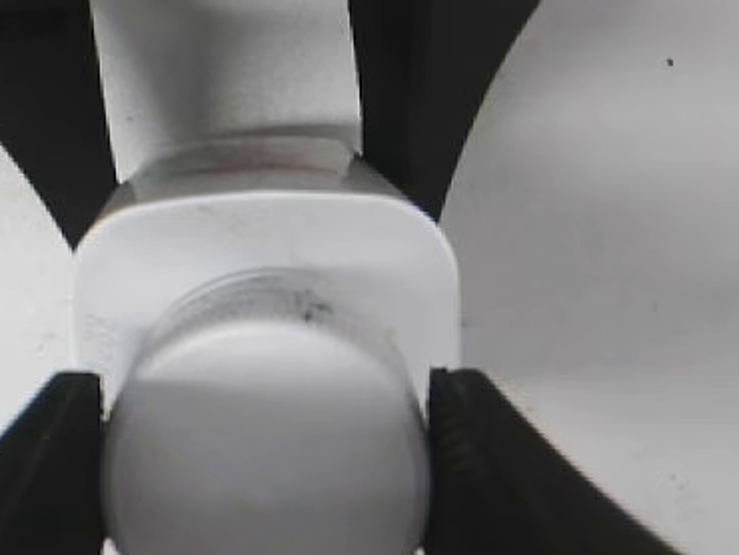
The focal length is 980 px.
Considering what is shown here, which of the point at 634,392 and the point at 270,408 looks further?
the point at 634,392

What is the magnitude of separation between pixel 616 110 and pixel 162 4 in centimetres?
10.8

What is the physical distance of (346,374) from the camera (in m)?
0.106

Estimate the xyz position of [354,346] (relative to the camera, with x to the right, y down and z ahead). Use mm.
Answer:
(-2, 7, 107)

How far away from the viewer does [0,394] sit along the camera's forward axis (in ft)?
0.773

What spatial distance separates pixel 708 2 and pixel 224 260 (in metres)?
0.147

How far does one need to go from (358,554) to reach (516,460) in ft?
0.077

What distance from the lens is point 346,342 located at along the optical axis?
0.107 metres

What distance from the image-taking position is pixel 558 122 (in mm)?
232

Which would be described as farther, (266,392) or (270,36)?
(270,36)

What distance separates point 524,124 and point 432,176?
6.1 centimetres

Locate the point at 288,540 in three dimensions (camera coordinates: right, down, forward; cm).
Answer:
(-0.9, 2.9, 10.9)

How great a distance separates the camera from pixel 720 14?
0.229 meters

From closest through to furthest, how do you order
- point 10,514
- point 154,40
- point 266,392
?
point 10,514, point 266,392, point 154,40

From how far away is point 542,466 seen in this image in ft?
0.317

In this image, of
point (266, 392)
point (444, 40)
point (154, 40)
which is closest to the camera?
point (266, 392)

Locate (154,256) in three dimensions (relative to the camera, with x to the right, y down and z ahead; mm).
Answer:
(-30, -3, 134)

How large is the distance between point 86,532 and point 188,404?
18 millimetres

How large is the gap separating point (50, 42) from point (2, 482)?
0.081 meters

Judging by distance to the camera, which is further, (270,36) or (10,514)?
(270,36)

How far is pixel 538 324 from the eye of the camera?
0.239 m

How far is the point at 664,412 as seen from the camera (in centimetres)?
24.3

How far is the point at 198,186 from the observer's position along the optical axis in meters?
0.139
